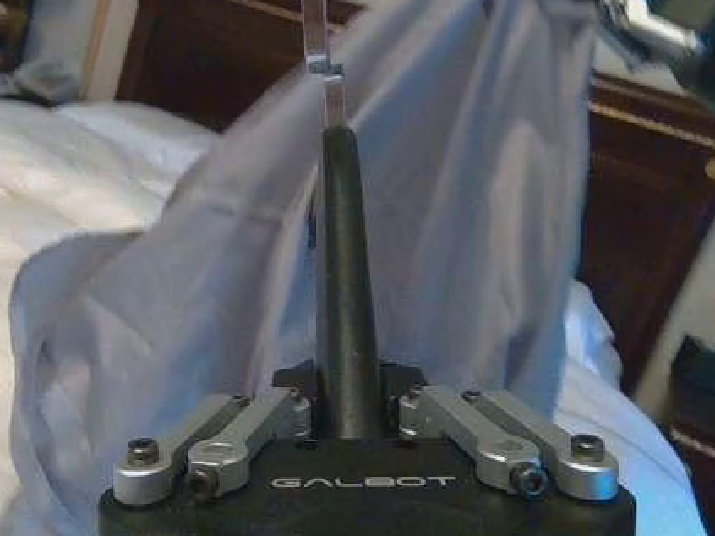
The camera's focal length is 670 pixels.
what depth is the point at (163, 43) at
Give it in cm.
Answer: The depth is 221.9 cm.
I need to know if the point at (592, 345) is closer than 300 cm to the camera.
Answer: yep
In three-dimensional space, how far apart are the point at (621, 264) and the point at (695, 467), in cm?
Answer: It comes to 61.2 cm.
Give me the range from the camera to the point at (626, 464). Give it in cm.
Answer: I'd estimate 86.7 cm.
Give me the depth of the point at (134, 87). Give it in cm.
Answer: Maybe 228.1 cm.
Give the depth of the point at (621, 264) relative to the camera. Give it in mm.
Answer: Close to 1769 mm.
